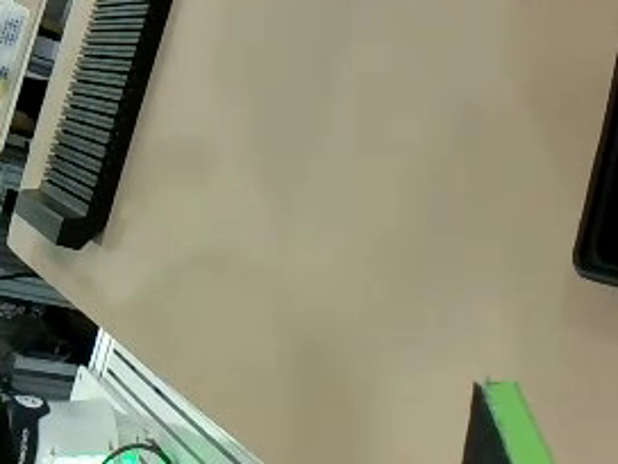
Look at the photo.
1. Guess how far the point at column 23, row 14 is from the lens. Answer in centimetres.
I'd say 188.2 centimetres.
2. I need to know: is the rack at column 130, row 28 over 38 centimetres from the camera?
Yes
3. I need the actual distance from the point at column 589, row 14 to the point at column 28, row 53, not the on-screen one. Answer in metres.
Around 1.661 metres.
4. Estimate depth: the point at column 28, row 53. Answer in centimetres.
Approximately 182.1 centimetres.
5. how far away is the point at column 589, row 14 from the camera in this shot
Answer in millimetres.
405 millimetres.
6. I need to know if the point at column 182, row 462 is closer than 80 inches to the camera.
Yes
